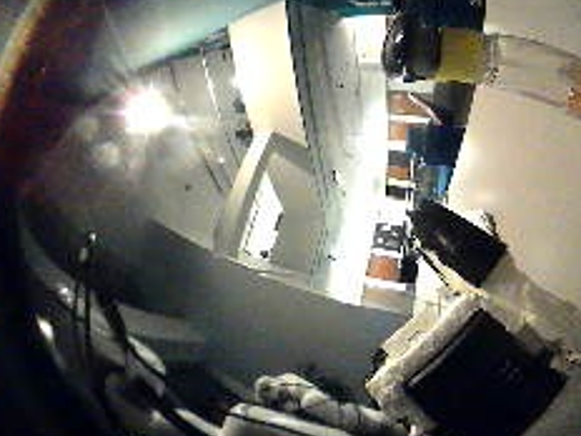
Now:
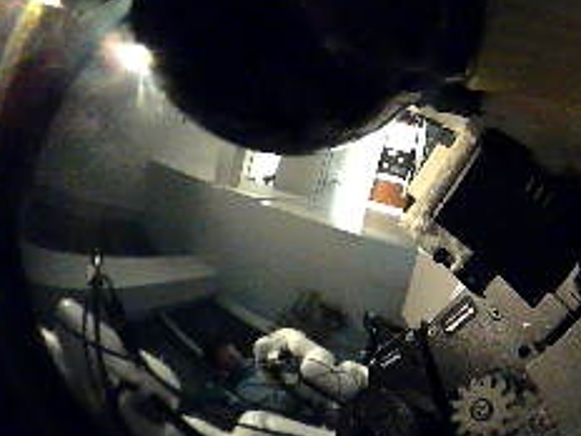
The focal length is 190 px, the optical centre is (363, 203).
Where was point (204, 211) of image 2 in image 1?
[200, 276]
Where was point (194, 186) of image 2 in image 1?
[192, 251]
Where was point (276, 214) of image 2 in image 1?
[273, 285]
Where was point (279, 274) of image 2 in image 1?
[273, 346]
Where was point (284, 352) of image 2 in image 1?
[284, 392]
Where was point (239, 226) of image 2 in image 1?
[235, 295]
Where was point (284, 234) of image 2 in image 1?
[280, 305]
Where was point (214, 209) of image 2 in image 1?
[211, 275]
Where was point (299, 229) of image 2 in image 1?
[295, 300]
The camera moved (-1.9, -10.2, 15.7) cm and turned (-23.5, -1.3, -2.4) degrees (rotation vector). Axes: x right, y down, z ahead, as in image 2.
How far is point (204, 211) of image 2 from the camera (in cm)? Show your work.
Same point in image 1: (200, 276)
Lens distortion: too large to triangulate
Depth by eye ≈ 257.8 cm
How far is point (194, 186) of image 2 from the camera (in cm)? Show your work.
Same point in image 1: (192, 251)
Lens distortion: too large to triangulate
Depth by eye ≈ 263.0 cm
